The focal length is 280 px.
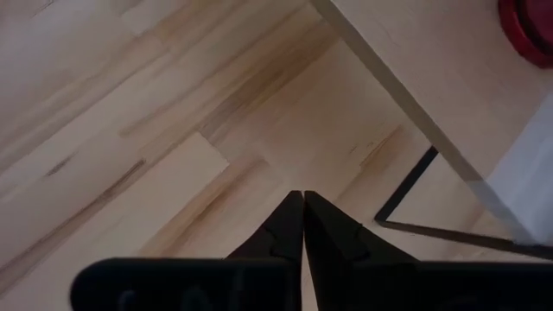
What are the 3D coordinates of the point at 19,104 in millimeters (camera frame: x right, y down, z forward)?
(-206, -42, 220)

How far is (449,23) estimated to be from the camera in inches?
5.61

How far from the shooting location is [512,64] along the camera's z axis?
14.9 centimetres

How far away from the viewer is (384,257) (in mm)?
58

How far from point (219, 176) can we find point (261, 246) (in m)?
0.192

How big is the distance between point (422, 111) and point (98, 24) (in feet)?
0.877

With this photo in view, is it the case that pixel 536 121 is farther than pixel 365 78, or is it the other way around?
pixel 365 78

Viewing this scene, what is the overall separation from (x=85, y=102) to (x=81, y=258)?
0.415ft

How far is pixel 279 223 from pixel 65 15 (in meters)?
0.279

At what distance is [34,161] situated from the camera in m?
0.218

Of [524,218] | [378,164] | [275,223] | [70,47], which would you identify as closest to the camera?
[275,223]

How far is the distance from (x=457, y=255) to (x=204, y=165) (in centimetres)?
28.5

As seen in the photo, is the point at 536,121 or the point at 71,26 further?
the point at 71,26

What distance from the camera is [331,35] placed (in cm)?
29.5

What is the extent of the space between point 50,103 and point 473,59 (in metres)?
0.298

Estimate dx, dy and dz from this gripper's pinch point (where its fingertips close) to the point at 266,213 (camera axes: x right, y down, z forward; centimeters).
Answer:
(-2.1, 3.2, 14.6)

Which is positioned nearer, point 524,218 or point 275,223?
point 275,223

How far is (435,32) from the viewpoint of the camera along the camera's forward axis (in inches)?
5.49

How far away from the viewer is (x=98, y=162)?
22.8 cm

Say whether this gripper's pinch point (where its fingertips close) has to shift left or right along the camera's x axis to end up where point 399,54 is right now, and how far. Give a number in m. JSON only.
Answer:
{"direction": "right", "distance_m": 0.048}

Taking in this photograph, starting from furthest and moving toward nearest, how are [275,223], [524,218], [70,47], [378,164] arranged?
[378,164], [70,47], [524,218], [275,223]

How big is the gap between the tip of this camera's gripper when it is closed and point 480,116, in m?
0.104

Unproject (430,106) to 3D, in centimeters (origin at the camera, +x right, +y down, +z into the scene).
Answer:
(7.3, -2.5, 13.3)

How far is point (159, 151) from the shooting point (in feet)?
0.788

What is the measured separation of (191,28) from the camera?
0.852ft

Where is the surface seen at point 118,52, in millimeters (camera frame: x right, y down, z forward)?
(-140, -93, 242)

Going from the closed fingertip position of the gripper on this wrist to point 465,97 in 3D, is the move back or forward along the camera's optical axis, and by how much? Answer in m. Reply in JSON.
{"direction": "forward", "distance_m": 0.029}
